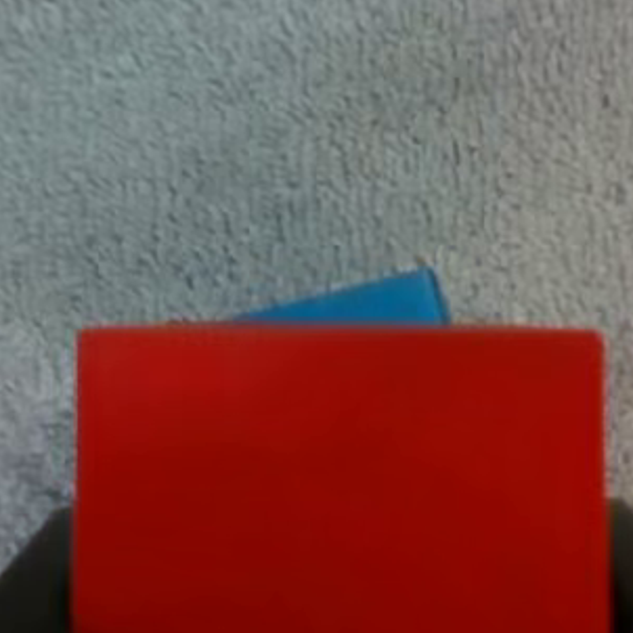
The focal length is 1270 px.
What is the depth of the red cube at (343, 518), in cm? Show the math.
True span ~ 3.8 cm
Endpoints: (74, 518), (606, 518)
Apparent span = 606 - 74 = 532 px
Distance from the camera = focal length * true span / apparent span = 1270 * 3.8 / 532 = 9.1 cm
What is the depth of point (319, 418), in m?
0.091
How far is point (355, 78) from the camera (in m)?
0.211
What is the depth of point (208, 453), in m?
0.091
